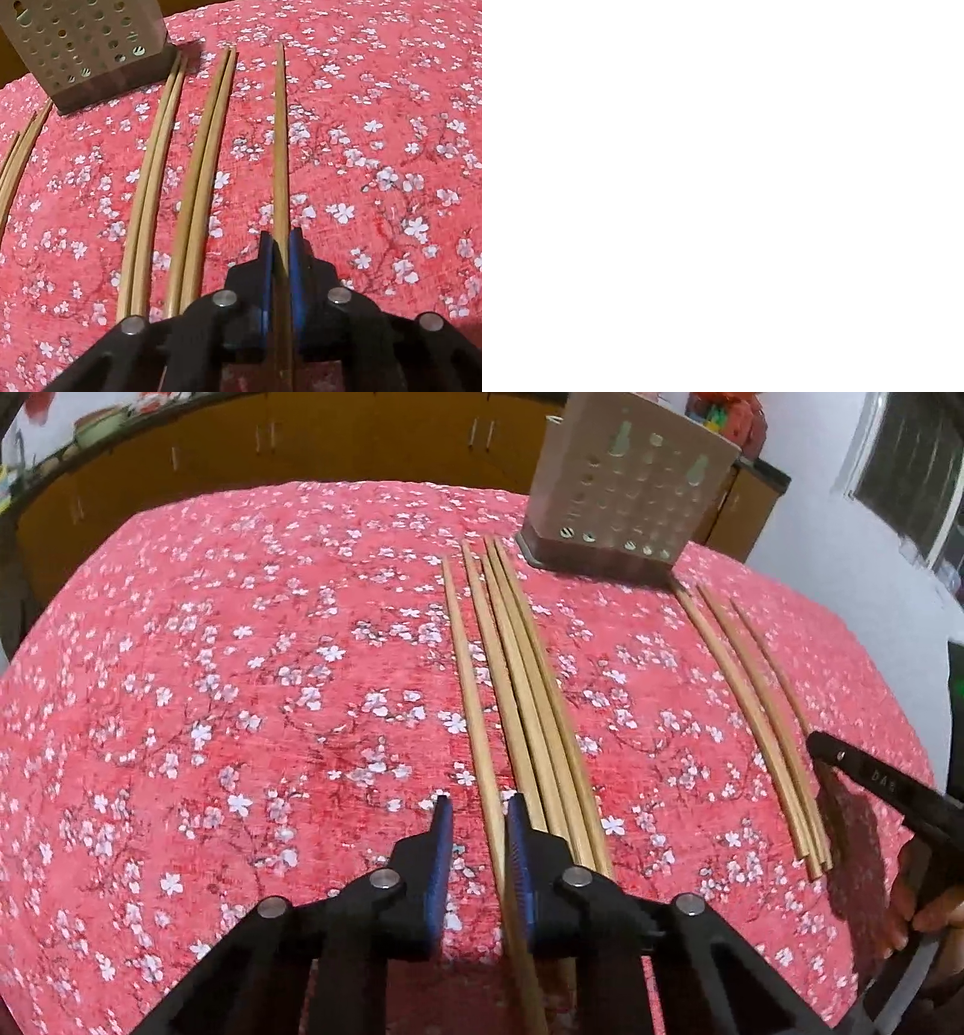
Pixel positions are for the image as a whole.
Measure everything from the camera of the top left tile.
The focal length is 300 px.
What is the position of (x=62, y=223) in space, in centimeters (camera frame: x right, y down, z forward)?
(-11.7, 2.0, 16.9)

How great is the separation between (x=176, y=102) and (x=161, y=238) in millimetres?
104

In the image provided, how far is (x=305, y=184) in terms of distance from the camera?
0.146m

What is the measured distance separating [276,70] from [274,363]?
0.188 meters

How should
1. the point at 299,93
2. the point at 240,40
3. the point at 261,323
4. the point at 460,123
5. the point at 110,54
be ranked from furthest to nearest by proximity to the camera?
1. the point at 240,40
2. the point at 110,54
3. the point at 299,93
4. the point at 460,123
5. the point at 261,323

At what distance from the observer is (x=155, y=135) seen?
18.6 centimetres

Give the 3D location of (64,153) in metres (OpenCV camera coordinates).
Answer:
(-0.143, -0.030, 0.209)

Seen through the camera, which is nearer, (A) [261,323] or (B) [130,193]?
(A) [261,323]

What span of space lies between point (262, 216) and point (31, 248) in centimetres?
15.9

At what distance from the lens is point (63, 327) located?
0.131 meters

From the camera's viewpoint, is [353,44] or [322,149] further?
[353,44]

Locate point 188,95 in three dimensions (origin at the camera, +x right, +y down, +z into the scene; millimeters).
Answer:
(-40, -73, 209)

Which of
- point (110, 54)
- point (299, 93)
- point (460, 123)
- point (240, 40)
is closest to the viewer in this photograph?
point (460, 123)

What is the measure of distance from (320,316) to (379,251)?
0.192 feet

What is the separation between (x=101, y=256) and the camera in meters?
0.150

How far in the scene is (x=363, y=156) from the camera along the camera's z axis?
14.6 centimetres

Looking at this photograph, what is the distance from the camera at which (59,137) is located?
0.227 metres

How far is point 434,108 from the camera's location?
6.04 inches

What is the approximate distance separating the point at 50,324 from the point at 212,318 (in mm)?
124

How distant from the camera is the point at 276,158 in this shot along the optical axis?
15.8 cm

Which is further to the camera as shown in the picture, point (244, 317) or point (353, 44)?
point (353, 44)

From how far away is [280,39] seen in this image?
0.755ft

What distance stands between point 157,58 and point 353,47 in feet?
0.526
